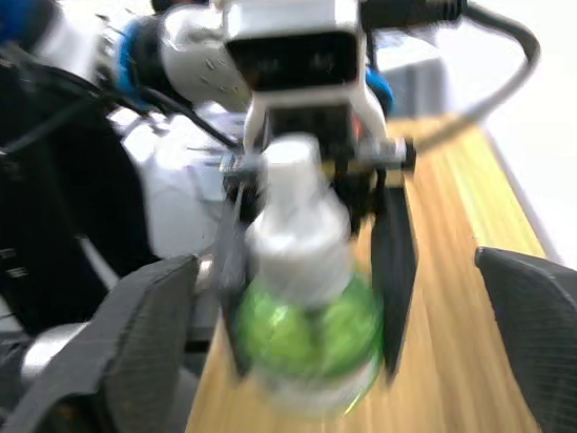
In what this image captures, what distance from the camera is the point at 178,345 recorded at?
8.6cm

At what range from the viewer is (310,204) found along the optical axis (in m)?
0.11

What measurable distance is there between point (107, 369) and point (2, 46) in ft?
0.94

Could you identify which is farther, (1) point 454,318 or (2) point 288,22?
(1) point 454,318

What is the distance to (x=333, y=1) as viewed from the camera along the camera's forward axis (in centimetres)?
11.5

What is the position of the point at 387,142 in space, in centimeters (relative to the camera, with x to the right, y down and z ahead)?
(4.1, -3.0, 16.9)

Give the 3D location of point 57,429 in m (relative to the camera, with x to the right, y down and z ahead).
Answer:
(-0.032, 0.030, 0.058)

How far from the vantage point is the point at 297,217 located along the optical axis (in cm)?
10.6

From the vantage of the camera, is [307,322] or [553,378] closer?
[553,378]

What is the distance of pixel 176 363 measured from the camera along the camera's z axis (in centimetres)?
8.4

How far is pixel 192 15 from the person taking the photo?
0.846ft

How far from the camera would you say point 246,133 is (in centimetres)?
17.6

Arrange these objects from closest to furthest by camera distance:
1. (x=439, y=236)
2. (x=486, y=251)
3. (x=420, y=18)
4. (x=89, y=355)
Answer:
(x=89, y=355) → (x=486, y=251) → (x=420, y=18) → (x=439, y=236)

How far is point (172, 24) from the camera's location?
10.31 inches

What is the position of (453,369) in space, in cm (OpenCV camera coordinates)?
(11.5, 10.7, 27.7)

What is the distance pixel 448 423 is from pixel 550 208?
26.1 centimetres

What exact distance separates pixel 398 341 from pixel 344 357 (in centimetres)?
2.6

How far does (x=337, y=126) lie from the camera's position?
0.16 m

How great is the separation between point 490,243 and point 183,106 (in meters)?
0.29

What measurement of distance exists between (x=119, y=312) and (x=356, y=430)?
23.1 centimetres

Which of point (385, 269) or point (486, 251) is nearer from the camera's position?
point (486, 251)

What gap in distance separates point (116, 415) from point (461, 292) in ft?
1.03

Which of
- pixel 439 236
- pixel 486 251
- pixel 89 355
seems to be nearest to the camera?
pixel 89 355
